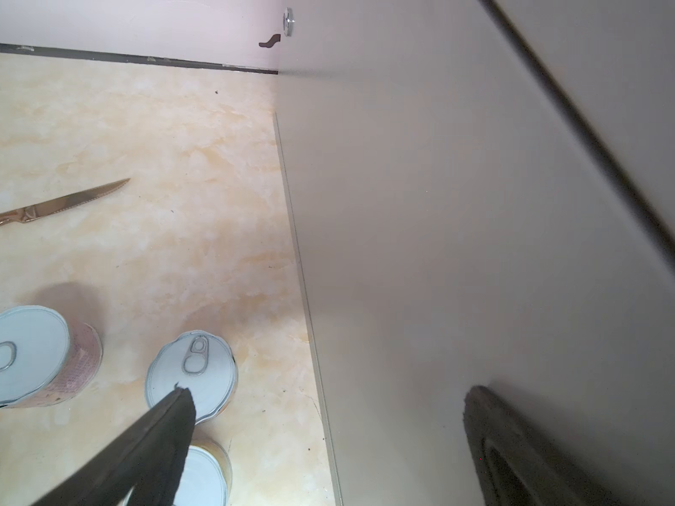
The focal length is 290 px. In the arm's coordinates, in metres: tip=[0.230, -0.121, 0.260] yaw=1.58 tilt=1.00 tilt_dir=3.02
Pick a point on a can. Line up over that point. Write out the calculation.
Can: pixel (28, 360)
Spot straight below the gripper: (277, 414)
Offset right in the picture ≈ -0.209 m
Offset up in the picture ≈ 0.036 m
Picture right, in the arm's axes = (cos(yaw), sin(yaw)) = (cos(1.58), sin(1.58)) = (-0.009, 1.000)
Picture up, in the arm's axes = (-sin(yaw), cos(yaw)) = (-1.000, -0.009)
Move = offset right × picture right + offset up × picture up = -0.209 × (-0.009, 1.000) + 0.036 × (-1.000, -0.009) = (-0.034, -0.209) m
New position = tip + move = (0.230, -0.121) + (-0.034, -0.209) = (0.196, -0.330) m
Distance to move = √((-0.034)² + (-0.209)²) = 0.212 m
Lined up already (within 0.02 m)? 0.212 ≥ 0.02, so no
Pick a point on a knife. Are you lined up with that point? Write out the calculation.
Knife: pixel (22, 215)
Spot straight below the gripper: (277, 414)
Offset right in the picture ≈ -0.313 m
Offset up in the picture ≈ 0.191 m
Picture right, in the arm's axes = (cos(yaw), sin(yaw)) = (cos(1.58), sin(1.58)) = (-0.009, 1.000)
Picture up, in the arm's axes = (-sin(yaw), cos(yaw)) = (-1.000, -0.009)
Move = offset right × picture right + offset up × picture up = -0.313 × (-0.009, 1.000) + 0.191 × (-1.000, -0.009) = (-0.188, -0.315) m
New position = tip + move = (0.230, -0.121) + (-0.188, -0.315) = (0.042, -0.436) m
Distance to move = √((-0.188)² + (-0.315)²) = 0.367 m
Lined up (within 0.02 m)? 0.367 ≥ 0.02, so no
